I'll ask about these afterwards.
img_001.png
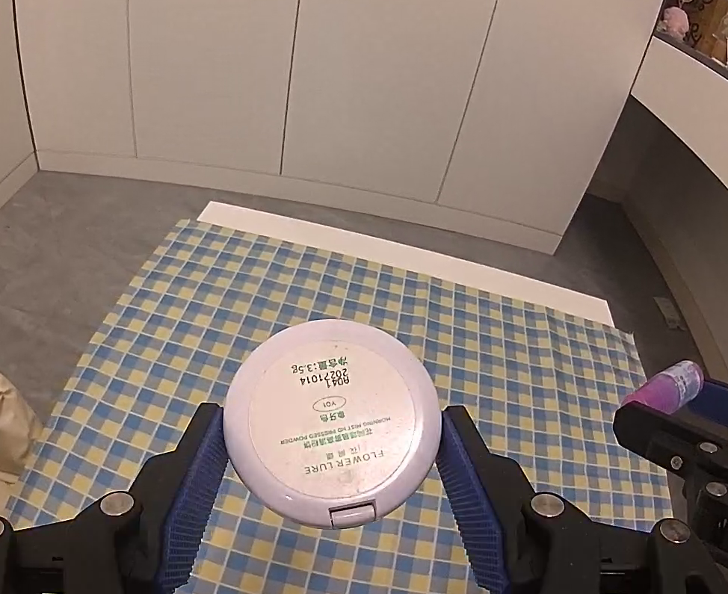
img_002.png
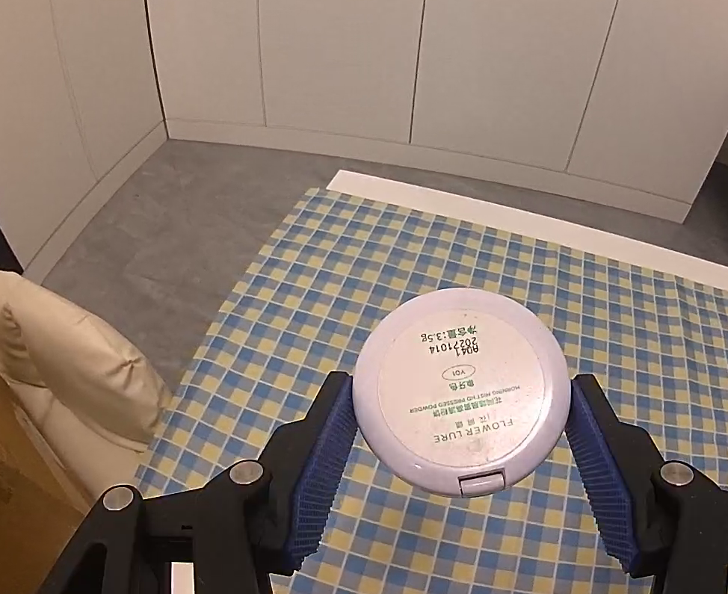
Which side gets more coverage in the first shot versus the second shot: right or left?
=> right
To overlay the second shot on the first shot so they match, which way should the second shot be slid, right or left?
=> left
